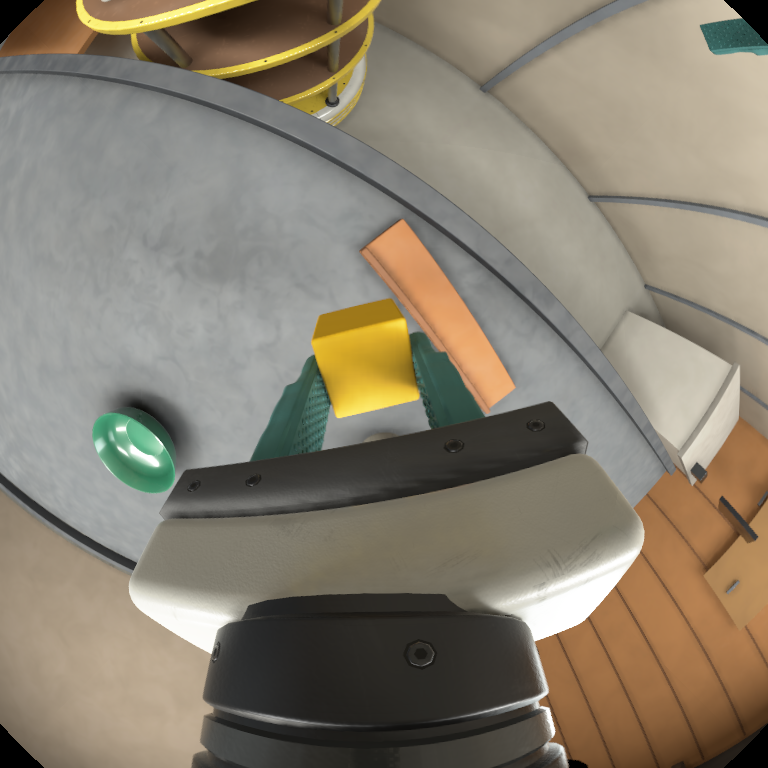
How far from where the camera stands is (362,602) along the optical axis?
35mm

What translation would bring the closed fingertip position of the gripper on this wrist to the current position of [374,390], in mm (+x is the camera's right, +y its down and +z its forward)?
(4, 17, -22)

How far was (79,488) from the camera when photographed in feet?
1.33

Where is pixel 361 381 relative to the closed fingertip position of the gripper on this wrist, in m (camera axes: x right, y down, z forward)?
(-0.003, 0.012, -0.026)

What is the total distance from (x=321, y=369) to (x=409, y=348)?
4.6cm

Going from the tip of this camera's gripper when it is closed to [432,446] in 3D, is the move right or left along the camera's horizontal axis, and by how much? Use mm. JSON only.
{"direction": "right", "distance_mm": 20}

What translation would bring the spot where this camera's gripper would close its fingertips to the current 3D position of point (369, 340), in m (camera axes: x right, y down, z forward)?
(0.002, -0.008, -0.036)

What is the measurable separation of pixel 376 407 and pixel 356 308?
6.0cm

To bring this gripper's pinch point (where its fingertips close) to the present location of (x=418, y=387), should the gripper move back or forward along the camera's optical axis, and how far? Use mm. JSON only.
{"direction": "back", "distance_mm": 28}

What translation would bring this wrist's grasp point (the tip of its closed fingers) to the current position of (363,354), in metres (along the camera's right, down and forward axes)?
(-0.001, -0.001, -0.033)

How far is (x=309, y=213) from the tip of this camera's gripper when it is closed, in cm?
21.1

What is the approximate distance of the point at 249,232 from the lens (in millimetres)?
287

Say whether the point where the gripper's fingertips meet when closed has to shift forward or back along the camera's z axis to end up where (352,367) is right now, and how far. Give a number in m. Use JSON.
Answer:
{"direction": "back", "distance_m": 0.030}

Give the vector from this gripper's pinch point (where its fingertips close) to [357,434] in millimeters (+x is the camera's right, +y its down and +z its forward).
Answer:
(-29, 85, 247)

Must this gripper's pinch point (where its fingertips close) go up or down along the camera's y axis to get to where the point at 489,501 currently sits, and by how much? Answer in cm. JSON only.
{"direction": "down", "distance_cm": 3.5}

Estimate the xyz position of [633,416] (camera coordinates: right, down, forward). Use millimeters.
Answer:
(516, 67, 491)

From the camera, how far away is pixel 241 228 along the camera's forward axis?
28.3 centimetres

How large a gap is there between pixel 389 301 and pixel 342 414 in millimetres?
71

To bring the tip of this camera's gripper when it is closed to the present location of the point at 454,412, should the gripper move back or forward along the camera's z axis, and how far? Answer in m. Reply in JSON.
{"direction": "back", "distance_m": 0.087}

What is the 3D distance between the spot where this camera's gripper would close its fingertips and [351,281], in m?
0.18
